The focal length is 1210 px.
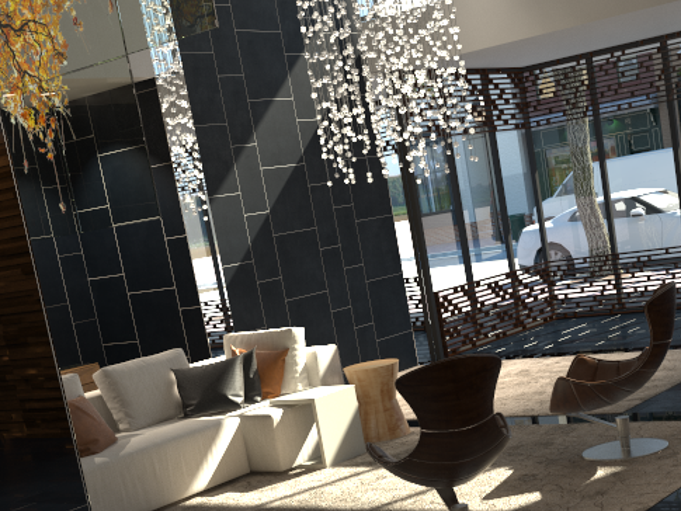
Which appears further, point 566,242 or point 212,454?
point 566,242

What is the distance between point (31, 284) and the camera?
11.2 ft

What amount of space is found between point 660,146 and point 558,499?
24.7 feet

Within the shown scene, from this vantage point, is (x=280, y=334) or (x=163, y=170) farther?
(x=163, y=170)

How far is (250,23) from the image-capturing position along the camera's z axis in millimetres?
10566

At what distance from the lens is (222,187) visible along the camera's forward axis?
33.1ft

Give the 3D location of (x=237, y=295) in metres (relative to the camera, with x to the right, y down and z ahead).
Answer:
(-0.83, 0.34, 10.07)

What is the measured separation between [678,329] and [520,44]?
3.01 meters

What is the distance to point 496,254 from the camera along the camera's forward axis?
13010 mm

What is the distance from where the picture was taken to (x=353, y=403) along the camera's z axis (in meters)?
7.92

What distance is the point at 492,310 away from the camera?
1285 centimetres

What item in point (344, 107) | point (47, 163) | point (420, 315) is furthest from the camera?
point (420, 315)

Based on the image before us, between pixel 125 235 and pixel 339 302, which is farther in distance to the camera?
pixel 339 302

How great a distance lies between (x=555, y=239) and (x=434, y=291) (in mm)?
2190

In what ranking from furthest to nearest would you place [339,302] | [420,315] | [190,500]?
[420,315]
[339,302]
[190,500]

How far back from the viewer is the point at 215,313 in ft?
32.4

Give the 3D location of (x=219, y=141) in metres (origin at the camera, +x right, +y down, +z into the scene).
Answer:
(-0.95, -0.89, 10.13)

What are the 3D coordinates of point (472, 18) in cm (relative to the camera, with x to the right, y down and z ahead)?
(120, -210, 1125)

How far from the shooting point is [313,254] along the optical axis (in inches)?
426

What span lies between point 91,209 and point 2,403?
59.0 inches

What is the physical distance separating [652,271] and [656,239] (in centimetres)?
35

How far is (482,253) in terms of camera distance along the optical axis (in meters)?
12.8

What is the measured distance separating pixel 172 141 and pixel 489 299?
4.26 meters
